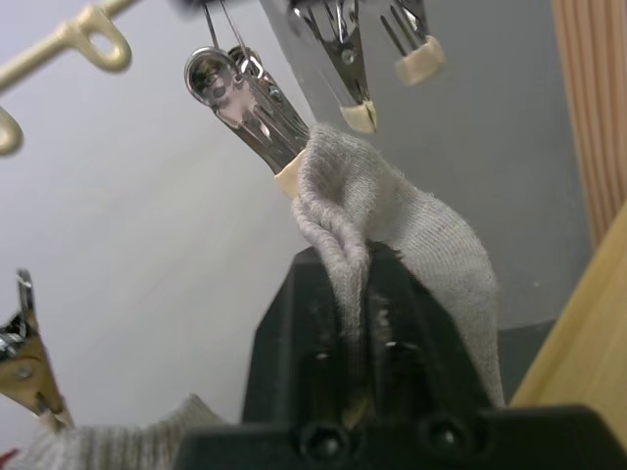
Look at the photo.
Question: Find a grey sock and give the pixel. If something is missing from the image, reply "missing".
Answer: <411, 230>

